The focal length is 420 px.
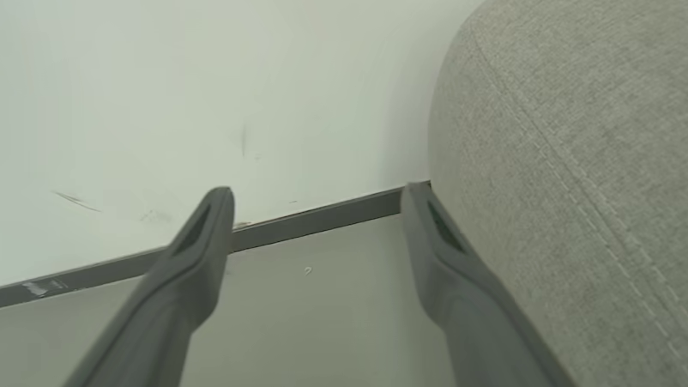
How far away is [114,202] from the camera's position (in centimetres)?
54.9

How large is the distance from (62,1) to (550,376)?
457 millimetres

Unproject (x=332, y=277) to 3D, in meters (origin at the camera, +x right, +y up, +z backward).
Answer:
(-0.015, -0.110, -0.565)

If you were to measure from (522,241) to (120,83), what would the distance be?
410 millimetres

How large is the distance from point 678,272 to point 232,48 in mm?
384

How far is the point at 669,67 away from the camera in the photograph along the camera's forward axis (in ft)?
0.54

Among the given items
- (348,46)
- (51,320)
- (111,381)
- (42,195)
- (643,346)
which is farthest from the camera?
(51,320)

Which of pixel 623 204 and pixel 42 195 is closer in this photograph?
pixel 623 204

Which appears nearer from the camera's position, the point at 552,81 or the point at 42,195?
the point at 552,81

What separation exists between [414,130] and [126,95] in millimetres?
326

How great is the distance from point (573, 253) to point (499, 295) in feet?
0.33

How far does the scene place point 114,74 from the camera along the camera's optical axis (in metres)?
0.41

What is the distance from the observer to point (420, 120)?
19.63 inches

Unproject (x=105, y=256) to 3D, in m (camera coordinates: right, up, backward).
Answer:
(-0.370, -0.100, -0.631)

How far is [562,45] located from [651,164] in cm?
7.9

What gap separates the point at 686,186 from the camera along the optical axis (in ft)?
0.46

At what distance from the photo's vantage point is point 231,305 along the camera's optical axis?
572 millimetres

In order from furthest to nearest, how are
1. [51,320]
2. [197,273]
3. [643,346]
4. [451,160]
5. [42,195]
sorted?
[51,320], [42,195], [451,160], [643,346], [197,273]

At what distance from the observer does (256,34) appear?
0.40 meters

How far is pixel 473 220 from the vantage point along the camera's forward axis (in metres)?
0.24

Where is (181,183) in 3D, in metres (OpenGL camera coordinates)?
(-0.210, 0.013, -0.534)

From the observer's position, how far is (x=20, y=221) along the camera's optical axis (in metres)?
0.56

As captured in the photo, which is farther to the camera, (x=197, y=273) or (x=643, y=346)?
(x=643, y=346)
